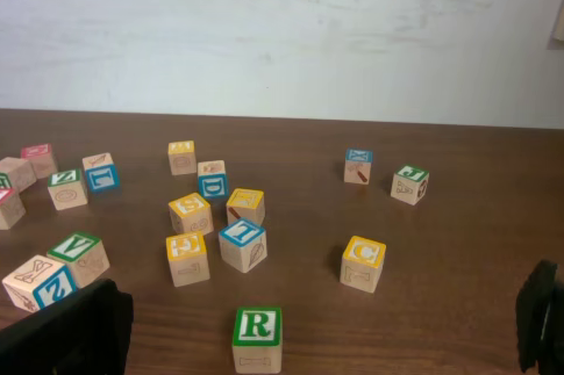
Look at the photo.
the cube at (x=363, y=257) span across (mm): 31
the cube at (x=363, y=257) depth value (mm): 305
